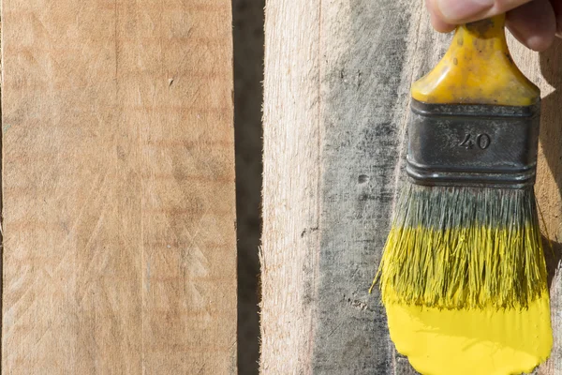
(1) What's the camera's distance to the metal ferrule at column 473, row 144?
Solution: approx. 310 millimeters
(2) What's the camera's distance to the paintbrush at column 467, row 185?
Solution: approx. 316 millimeters
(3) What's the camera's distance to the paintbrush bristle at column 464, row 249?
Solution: approx. 321 millimeters
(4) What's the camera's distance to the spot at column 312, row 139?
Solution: approx. 347 millimeters
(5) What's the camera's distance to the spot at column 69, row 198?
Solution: approx. 350 millimeters
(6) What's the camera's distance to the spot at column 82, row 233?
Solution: approx. 351 millimeters
